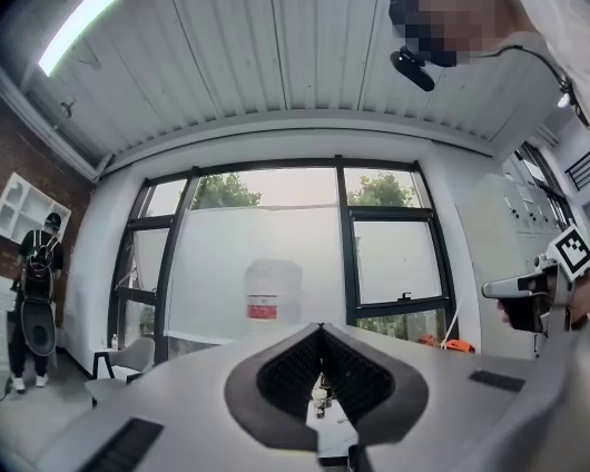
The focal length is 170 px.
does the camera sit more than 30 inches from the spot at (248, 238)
Yes.
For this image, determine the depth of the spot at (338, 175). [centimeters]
158.4 centimeters.
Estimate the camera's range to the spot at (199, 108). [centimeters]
147.3 centimeters.
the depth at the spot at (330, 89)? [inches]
51.1 inches.
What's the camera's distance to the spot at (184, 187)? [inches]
70.7 inches.
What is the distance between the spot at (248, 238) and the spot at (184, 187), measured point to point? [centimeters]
108.6 centimeters.
